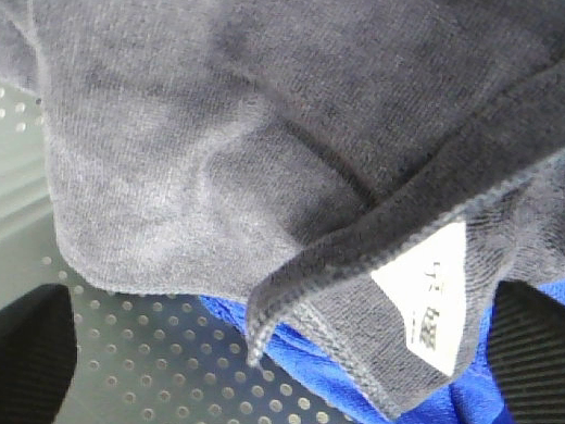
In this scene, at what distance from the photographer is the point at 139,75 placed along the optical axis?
0.160 m

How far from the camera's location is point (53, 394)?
11.3 centimetres

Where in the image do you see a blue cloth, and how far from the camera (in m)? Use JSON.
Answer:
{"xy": [479, 422], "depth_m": 0.255}

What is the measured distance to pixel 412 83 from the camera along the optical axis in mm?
143

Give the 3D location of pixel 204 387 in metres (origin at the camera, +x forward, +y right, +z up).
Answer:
(0.247, -0.035, -0.079)

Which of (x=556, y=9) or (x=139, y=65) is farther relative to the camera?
(x=139, y=65)

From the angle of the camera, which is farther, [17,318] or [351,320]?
[351,320]

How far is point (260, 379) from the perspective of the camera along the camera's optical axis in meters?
0.259

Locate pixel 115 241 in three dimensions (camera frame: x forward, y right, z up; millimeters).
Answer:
(200, -62, -11)

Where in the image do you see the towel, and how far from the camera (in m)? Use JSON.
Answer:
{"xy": [263, 107], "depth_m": 0.169}

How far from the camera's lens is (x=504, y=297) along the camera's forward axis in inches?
4.54

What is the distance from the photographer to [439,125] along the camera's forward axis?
14.2 centimetres

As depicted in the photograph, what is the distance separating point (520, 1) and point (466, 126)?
1.25 inches

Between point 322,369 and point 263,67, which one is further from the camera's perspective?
point 322,369

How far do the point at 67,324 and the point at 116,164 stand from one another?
6.9cm

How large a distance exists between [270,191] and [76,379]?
0.405ft

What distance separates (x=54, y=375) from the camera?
0.370 feet

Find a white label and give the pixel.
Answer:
(427, 296)

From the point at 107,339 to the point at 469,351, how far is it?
15.4 centimetres

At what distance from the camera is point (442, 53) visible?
0.137 metres
